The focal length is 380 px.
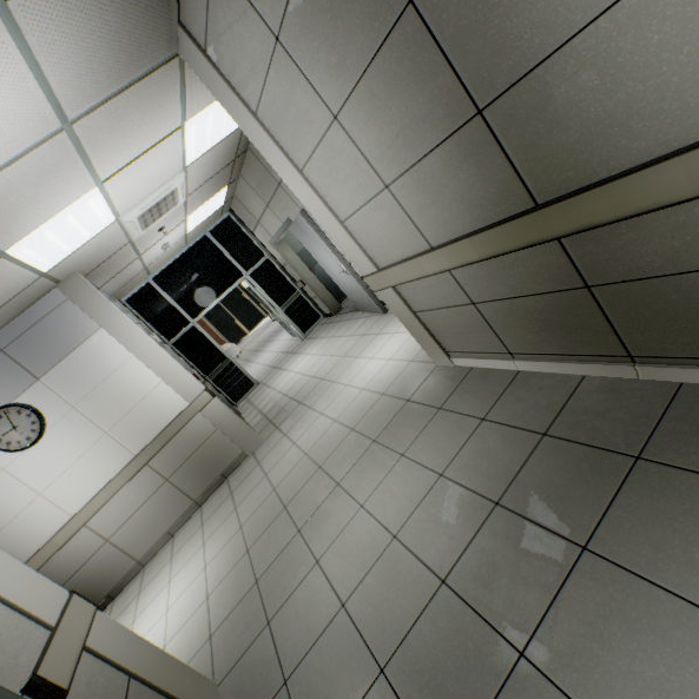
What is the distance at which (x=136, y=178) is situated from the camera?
12.8 ft

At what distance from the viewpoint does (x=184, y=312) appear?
323 inches

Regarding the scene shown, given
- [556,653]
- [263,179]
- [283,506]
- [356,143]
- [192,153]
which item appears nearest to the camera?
[556,653]

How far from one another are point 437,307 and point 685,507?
1.89 metres

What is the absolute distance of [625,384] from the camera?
2.10 meters

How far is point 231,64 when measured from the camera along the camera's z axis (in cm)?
253

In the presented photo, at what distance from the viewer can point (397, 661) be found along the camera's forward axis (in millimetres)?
1787

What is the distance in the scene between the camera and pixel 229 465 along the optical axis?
545 cm

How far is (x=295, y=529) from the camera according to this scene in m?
3.24

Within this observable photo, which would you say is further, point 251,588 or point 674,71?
point 251,588

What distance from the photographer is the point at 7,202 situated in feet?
8.88

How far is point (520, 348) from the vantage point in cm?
264

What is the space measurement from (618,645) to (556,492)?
670 millimetres

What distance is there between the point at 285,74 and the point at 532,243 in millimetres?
1730

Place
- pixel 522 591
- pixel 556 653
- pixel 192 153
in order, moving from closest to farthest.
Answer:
pixel 556 653, pixel 522 591, pixel 192 153

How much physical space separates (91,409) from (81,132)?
3.41 meters

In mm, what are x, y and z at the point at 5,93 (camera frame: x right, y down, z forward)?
(-1823, -1353, 2003)

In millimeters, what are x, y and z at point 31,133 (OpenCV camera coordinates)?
(-1986, -1344, 2358)

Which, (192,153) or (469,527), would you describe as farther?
(192,153)

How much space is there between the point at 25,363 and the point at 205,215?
4.06 meters

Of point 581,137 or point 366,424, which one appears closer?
point 581,137

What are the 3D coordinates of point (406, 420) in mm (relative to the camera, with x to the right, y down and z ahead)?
(503, 633, 3354)

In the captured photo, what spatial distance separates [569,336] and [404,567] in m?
1.66
